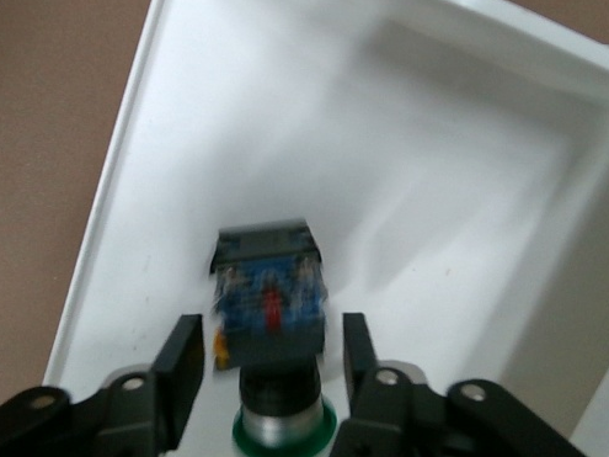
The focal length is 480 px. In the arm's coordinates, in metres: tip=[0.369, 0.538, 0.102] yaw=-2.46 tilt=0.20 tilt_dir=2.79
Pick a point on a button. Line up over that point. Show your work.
Button: at (270, 291)
Where the gripper would land: (271, 338)
Error right in the picture ≈ 0.001 m
Error up in the picture ≈ 0.017 m
Picture right, in the arm's axes = (cos(yaw), sin(yaw)) = (cos(-2.46), sin(-2.46)) = (-0.777, -0.630)
Picture up, in the arm's axes = (-sin(yaw), cos(yaw)) = (0.630, -0.777)
Move = error right × picture right + error up × picture up = 0.001 × (-0.777, -0.630) + 0.017 × (0.630, -0.777) = (0.010, -0.014) m
Target = tip + move = (0.369, 0.538) + (0.010, -0.014) = (0.379, 0.524) m
Distance to move = √(0.010² + (-0.014)²) = 0.017 m
Lined up before the move (within 0.02 m)? 0.017 < 0.02, so yes
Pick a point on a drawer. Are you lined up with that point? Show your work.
Drawer: at (425, 152)
Where the gripper would land: (271, 338)
Error right in the picture ≈ 0.072 m
Error up in the picture ≈ 0.048 m
Picture right, in the arm's axes = (cos(yaw), sin(yaw)) = (cos(-2.46), sin(-2.46)) = (-0.777, -0.630)
Picture up, in the arm's axes = (-sin(yaw), cos(yaw)) = (0.630, -0.777)
Move = error right × picture right + error up × picture up = 0.072 × (-0.777, -0.630) + 0.048 × (0.630, -0.777) = (-0.026, -0.083) m
Target = tip + move = (0.369, 0.538) + (-0.026, -0.083) = (0.343, 0.455) m
Distance to move = √((-0.026)² + (-0.083)²) = 0.087 m
Lined up (within 0.02 m)? 0.087 ≥ 0.02, so no
